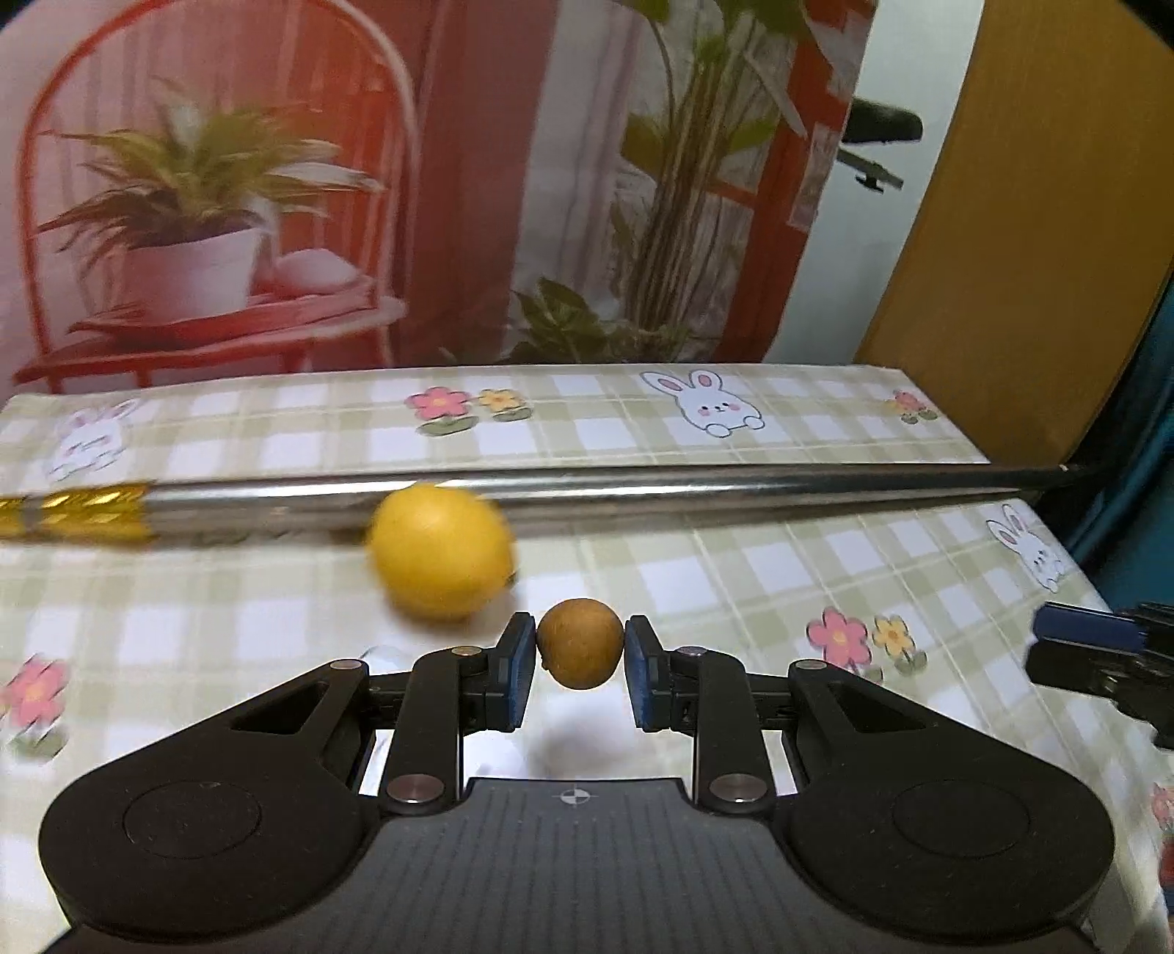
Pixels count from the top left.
A laser rangefinder at the camera fires one pulse that strikes both the small round brown fruit seen at (580, 634) and the yellow fruit seen at (442, 544). Does the reflection off the small round brown fruit seen at (580, 634) come back later?
Answer: No
Would the small round brown fruit seen at (580, 634) need a longer hook than the yellow fruit seen at (442, 544) to pull it in to the camera?
Answer: No
